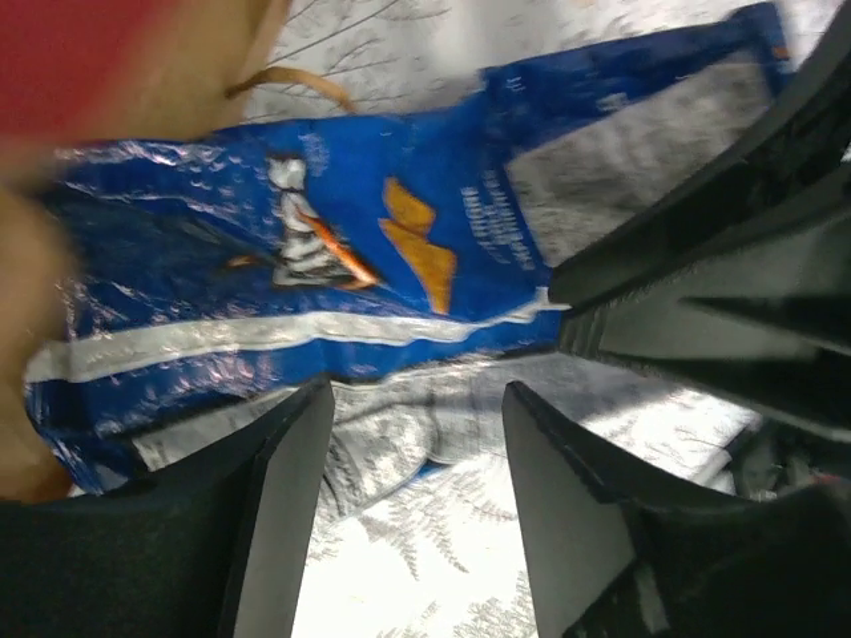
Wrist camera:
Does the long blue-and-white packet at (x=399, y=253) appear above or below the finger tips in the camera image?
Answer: above
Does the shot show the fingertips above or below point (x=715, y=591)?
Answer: above
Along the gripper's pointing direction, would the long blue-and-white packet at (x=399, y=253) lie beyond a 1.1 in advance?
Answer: yes
